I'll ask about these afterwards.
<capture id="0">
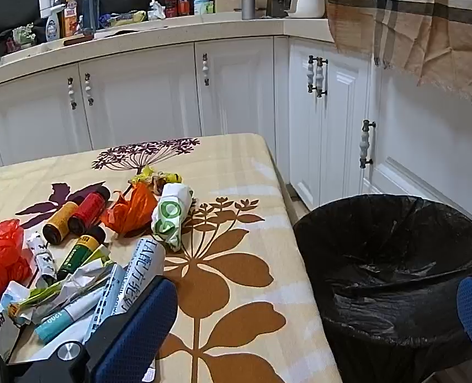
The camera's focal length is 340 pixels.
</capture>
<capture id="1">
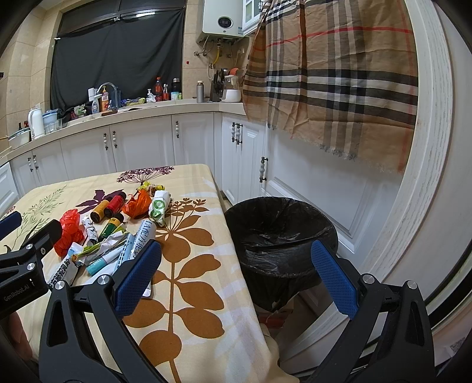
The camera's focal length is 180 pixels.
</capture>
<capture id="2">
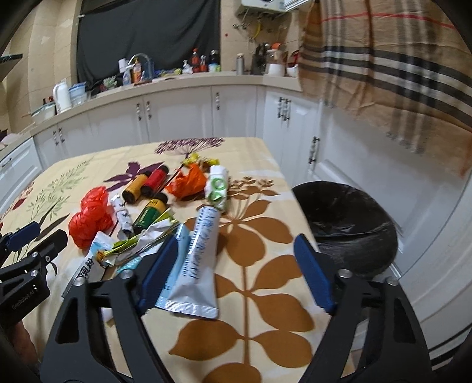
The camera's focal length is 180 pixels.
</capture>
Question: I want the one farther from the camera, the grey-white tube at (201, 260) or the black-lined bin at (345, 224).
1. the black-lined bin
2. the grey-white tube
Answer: 1.

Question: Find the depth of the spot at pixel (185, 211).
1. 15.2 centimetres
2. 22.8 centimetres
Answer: 2.

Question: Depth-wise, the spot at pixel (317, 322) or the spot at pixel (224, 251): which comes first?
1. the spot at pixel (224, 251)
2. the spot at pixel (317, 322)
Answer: 2.

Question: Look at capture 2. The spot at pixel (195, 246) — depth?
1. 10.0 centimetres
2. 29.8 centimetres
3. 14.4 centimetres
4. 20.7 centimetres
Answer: 3.

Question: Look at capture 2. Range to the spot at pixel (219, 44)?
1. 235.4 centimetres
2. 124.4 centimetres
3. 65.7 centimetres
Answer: 2.

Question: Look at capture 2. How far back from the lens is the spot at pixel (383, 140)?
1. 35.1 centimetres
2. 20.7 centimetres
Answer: 1.

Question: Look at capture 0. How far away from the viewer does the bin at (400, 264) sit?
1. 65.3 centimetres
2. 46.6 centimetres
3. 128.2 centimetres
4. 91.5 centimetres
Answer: 2.

